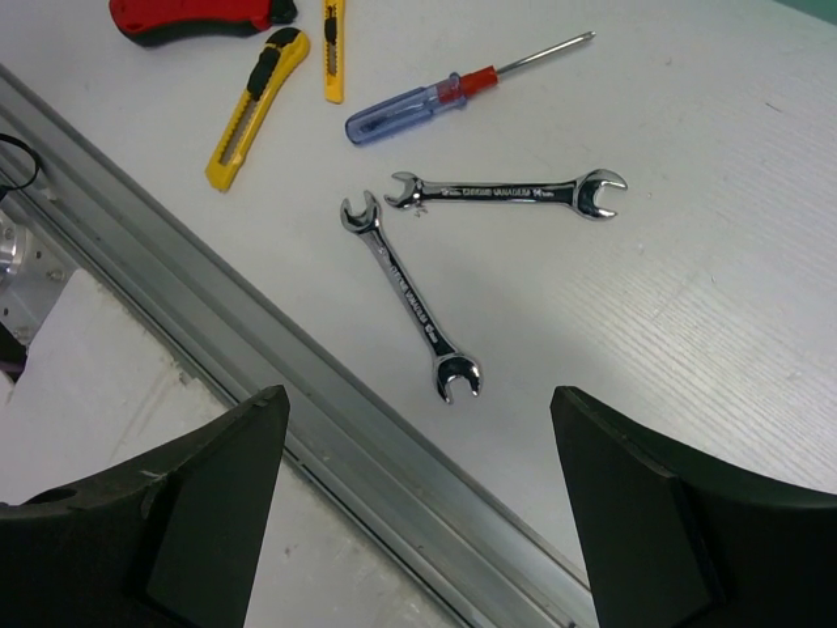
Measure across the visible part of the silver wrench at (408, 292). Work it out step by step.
Real span ≈ 12.6 cm
Edge pixels: (363, 212), (457, 377)
Span in the image = √((457 − 363)² + (377 − 212)²) = 190 px
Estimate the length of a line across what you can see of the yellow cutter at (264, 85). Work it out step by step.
Real span ≈ 12.6 cm
Edge pixels: (209, 181), (297, 29)
Span in the image = √((297 − 209)² + (181 − 29)²) = 176 px
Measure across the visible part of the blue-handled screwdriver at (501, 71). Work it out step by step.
Real span ≈ 16.7 cm
Edge pixels: (347, 135), (594, 34)
Span in the image = √((594 − 347)² + (135 − 34)²) = 267 px
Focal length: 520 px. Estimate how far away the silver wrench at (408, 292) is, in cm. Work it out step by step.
Distance = focal length × real span / span in the image = 520 × 12.6 / 190 = 34.5 cm
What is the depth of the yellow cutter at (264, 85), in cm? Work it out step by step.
Distance = focal length × real span / span in the image = 520 × 12.6 / 176 = 37.2 cm
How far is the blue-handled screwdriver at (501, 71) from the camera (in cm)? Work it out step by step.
Distance = focal length × real span / span in the image = 520 × 16.7 / 267 = 32.5 cm
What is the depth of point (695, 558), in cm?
7.2
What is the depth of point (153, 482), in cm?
8.1
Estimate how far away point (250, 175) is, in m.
0.38
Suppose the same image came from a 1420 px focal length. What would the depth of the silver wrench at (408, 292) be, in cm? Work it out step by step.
Distance = focal length × real span / span in the image = 1420 × 12.6 / 190 = 94.2 cm
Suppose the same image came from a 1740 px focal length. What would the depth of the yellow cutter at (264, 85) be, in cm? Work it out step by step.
Distance = focal length × real span / span in the image = 1740 × 12.6 / 176 = 124.6 cm
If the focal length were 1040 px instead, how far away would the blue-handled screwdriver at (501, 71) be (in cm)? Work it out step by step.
Distance = focal length × real span / span in the image = 1040 × 16.7 / 267 = 65.0 cm
